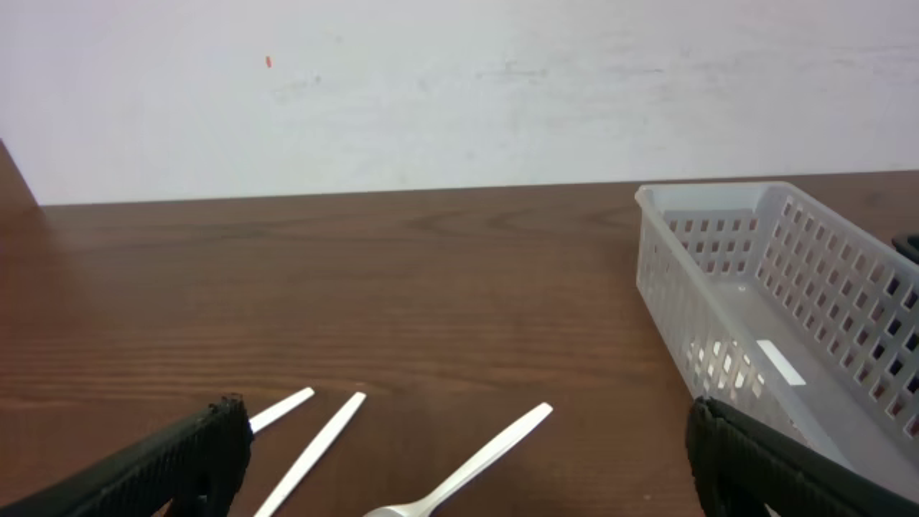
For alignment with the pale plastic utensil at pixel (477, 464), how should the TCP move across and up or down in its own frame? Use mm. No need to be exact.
9 mm right; 155 mm down
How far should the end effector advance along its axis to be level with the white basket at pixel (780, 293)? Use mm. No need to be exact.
~252 mm
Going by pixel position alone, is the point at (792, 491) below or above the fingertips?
Below
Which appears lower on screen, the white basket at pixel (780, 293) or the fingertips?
The fingertips
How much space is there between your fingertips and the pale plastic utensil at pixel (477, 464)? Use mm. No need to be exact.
~197 mm
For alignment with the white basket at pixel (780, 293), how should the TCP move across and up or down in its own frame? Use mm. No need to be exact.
255 mm right; 116 mm down
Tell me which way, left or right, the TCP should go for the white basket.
Right
